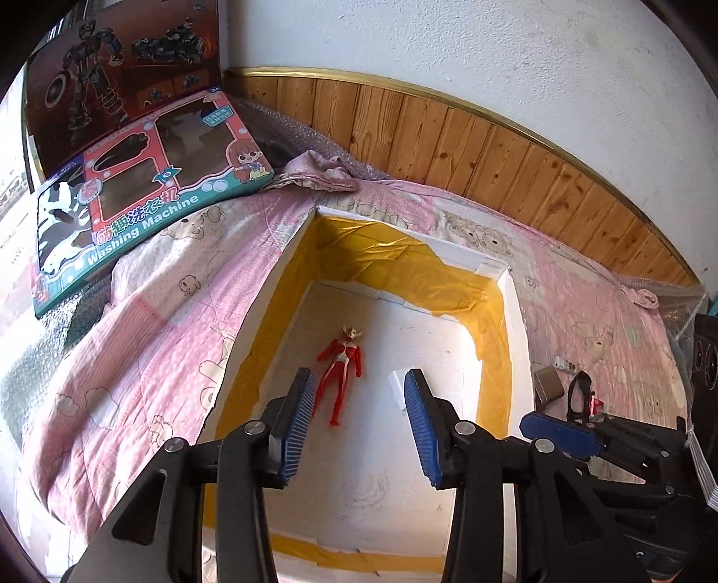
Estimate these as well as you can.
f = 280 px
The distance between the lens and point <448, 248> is 27.7 centimetres.
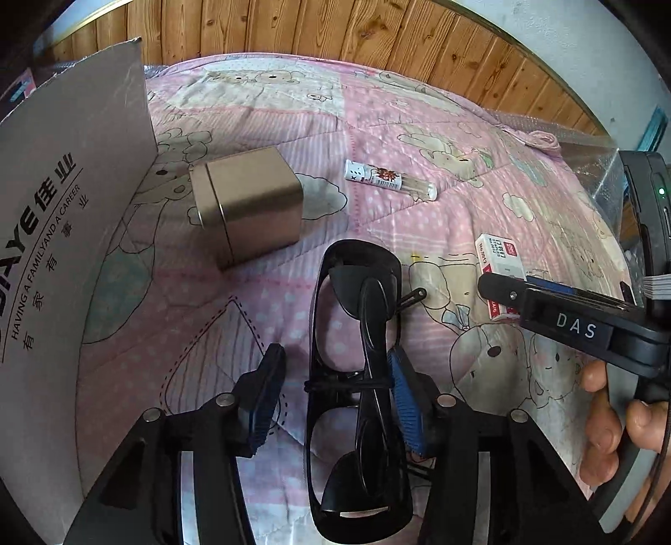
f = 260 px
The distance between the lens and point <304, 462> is 9.9 centimetres.
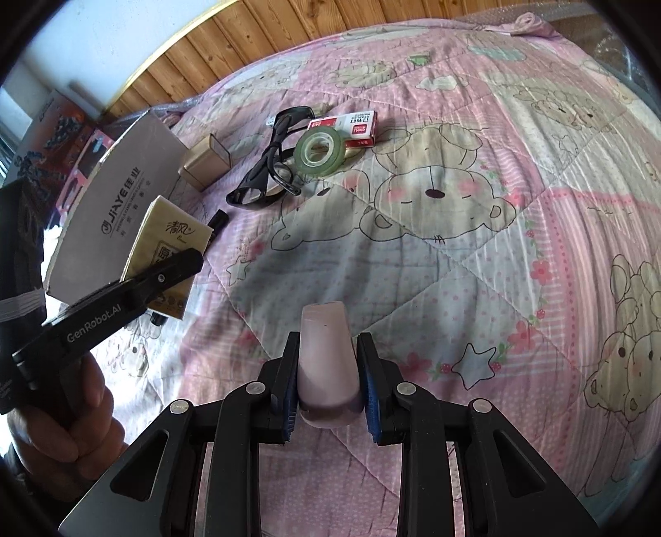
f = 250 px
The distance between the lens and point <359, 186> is 18.9 centimetres.
